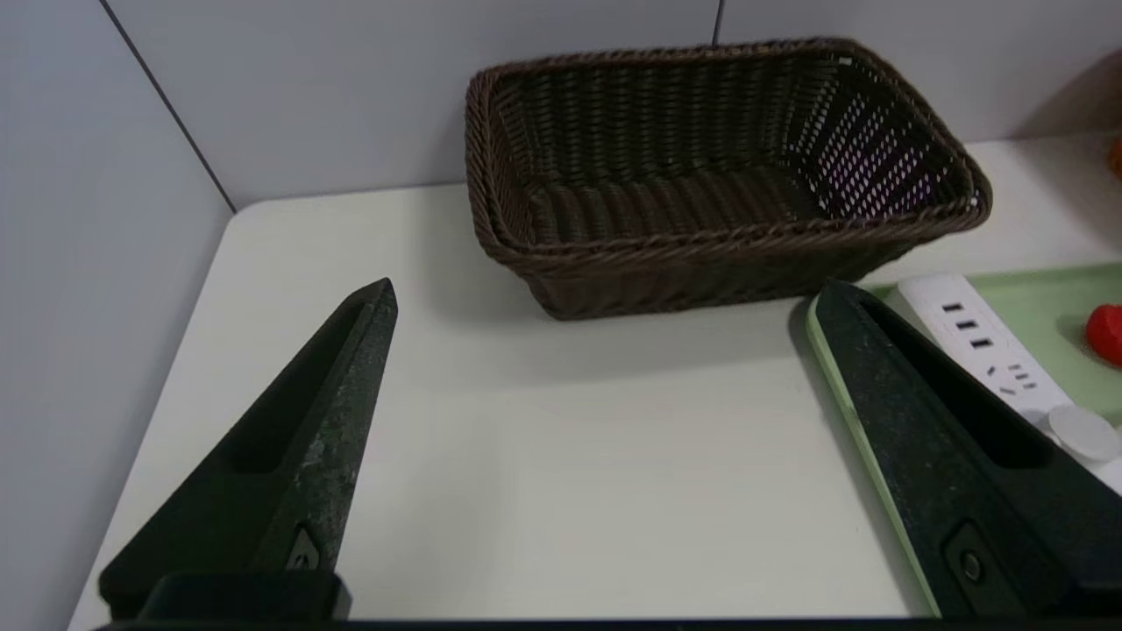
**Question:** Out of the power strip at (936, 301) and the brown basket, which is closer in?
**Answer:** power strip

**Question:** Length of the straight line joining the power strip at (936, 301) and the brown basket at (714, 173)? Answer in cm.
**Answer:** 19.3

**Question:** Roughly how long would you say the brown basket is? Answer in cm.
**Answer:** 29.7

